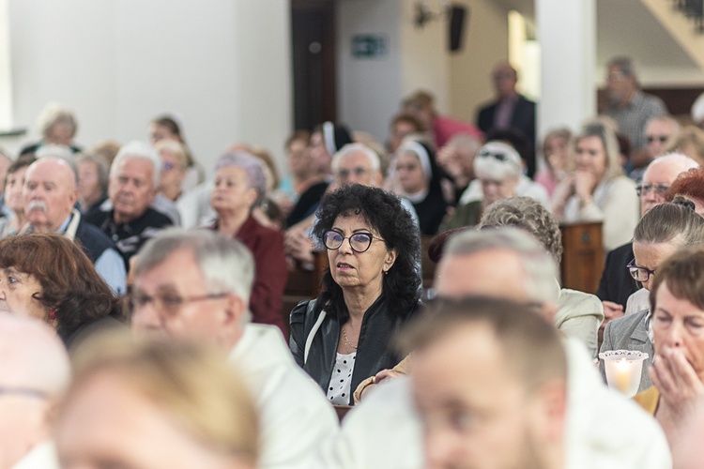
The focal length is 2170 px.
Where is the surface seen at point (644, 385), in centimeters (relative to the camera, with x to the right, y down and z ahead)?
(83, 43, 615)

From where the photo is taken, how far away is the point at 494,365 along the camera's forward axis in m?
2.89

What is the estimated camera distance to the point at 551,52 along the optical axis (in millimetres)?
17510

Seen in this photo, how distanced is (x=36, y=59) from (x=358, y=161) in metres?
6.47

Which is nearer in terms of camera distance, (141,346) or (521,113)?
(141,346)

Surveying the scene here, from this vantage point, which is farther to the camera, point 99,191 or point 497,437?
point 99,191

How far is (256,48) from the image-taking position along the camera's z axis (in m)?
19.4

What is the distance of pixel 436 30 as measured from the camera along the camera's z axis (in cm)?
2472

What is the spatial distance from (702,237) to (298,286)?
218 inches

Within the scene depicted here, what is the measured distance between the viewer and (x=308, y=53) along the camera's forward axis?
24.4m

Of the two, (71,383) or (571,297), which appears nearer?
(71,383)

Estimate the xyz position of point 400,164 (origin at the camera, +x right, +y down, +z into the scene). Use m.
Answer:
(0.31, -0.44, 13.72)

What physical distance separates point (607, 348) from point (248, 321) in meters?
2.20

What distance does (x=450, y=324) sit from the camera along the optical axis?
2965 mm

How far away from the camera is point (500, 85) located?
20.4 meters

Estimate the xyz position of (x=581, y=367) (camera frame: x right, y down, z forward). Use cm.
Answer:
(39, 23, 371)

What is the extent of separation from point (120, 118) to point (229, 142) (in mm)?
986

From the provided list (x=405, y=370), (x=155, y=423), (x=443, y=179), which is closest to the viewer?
(x=155, y=423)

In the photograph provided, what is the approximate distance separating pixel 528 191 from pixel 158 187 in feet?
7.06

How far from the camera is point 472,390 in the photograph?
113 inches

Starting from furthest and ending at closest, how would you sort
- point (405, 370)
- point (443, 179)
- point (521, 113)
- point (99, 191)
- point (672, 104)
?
point (672, 104)
point (521, 113)
point (443, 179)
point (99, 191)
point (405, 370)

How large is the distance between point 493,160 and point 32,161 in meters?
2.78

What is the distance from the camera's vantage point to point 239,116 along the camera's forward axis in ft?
62.7
